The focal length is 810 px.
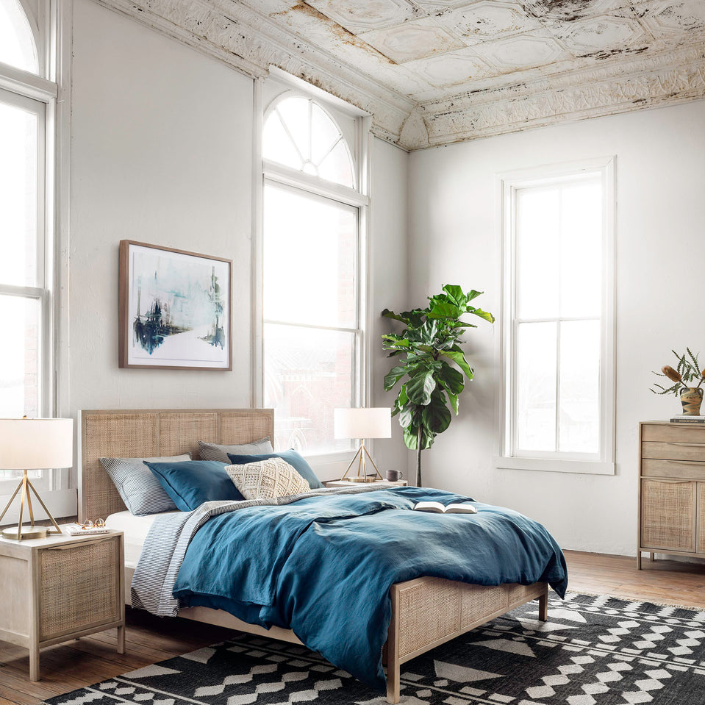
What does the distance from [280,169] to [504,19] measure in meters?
1.96

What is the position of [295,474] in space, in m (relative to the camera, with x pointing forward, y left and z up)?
(4.94, 0.34, -0.74)

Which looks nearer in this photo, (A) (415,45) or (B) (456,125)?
(A) (415,45)

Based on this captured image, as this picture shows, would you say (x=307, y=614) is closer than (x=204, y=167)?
Yes

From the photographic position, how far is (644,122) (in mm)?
6645

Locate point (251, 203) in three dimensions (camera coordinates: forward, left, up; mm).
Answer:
(5961, 746, 1098)

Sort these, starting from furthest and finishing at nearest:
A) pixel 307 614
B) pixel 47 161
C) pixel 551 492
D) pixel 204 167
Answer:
pixel 551 492, pixel 204 167, pixel 47 161, pixel 307 614

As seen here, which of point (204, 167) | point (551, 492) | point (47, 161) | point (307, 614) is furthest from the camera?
point (551, 492)

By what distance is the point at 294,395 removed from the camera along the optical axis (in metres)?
6.44

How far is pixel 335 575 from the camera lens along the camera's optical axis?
3.49 m

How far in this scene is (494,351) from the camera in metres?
7.26

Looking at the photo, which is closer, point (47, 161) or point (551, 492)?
point (47, 161)

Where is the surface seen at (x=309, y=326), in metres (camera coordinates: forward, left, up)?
(6.60, 0.35, 0.22)

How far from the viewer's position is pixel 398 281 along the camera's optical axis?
25.4ft

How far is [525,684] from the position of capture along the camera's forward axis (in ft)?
11.9

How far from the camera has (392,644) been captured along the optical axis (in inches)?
133

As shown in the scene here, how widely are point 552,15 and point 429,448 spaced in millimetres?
3733

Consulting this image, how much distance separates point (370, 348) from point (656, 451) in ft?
8.28

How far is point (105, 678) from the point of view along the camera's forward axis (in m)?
3.63

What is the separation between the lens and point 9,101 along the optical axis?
441 cm

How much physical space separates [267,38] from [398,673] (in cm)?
452

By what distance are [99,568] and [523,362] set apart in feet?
14.4

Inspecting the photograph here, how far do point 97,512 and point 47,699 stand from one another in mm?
1364
